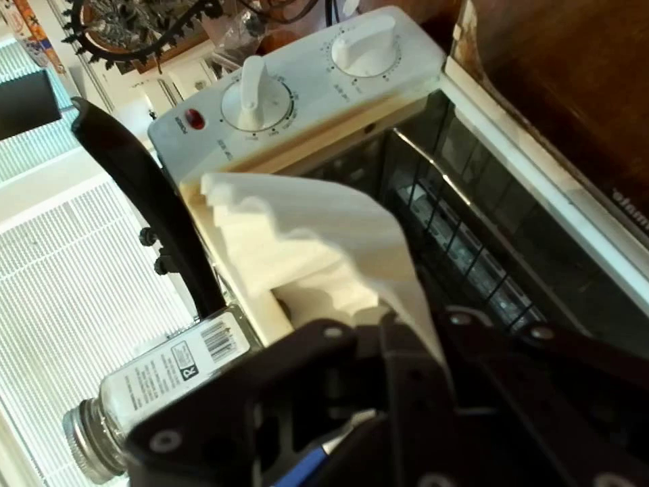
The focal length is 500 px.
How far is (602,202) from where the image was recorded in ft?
0.797

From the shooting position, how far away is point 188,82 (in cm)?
187.6

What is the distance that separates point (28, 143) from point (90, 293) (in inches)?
28.48

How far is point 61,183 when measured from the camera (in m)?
2.168

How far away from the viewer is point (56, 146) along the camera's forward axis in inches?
86.14

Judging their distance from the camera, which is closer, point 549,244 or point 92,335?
point 549,244

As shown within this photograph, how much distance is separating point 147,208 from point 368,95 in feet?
0.462

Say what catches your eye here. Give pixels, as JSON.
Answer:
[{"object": "wire rack", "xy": [468, 256]}, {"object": "filter", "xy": [328, 230]}]

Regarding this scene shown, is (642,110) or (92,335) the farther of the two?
(92,335)

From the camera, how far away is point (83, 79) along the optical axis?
1919 mm

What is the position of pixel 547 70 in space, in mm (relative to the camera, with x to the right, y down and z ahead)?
(119, -93, 270)

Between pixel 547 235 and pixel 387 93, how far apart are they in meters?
0.129

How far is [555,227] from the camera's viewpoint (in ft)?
0.962

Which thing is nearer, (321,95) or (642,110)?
(642,110)

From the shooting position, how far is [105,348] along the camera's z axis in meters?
2.112

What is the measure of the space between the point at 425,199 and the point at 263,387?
309 mm

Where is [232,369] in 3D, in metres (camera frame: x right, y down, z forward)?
(-0.020, 0.027, 0.105)

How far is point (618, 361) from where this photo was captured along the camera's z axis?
4.37 inches
